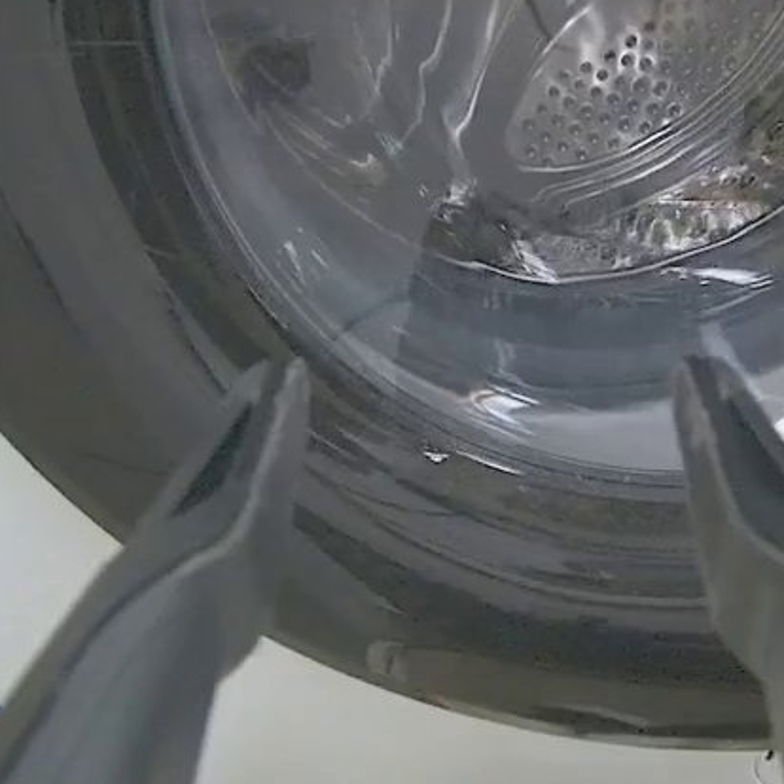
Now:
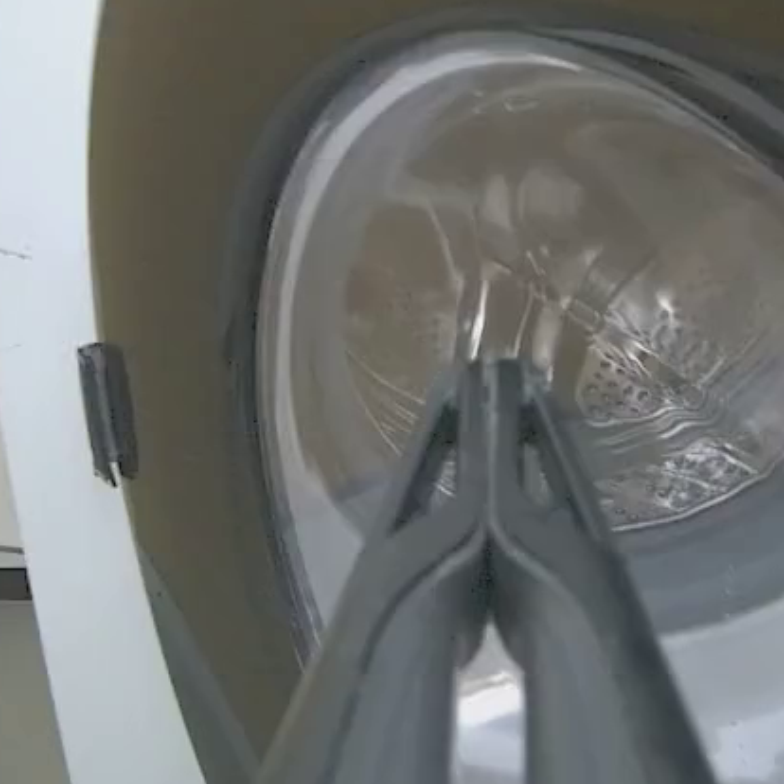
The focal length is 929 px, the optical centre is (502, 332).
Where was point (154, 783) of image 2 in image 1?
out of view
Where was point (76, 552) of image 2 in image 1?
out of view
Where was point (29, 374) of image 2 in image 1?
out of view
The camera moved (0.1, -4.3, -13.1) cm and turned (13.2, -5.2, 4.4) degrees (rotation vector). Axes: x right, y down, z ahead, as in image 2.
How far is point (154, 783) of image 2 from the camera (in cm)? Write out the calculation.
Same point in image 1: out of view, so can't triangulate
Estimated depth ≈ 50.2 cm
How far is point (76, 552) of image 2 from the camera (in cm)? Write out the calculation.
Same point in image 1: out of view, so can't triangulate
Estimated depth ≈ 45.2 cm
